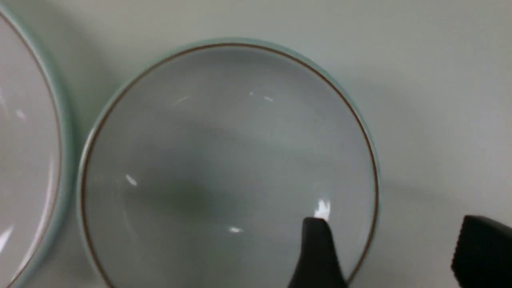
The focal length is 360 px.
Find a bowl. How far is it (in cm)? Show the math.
Location: (228, 168)
Endpoints: (81, 163), (377, 163)
Apparent size = 377 - 81 = 296 px
Physical size ≈ 15.6 cm
Depth = focal length * physical size / apparent size = 360 * 15.6 / 296 = 19.0 cm
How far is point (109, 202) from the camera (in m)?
0.188
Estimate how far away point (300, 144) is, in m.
0.198
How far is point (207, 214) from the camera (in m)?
0.194
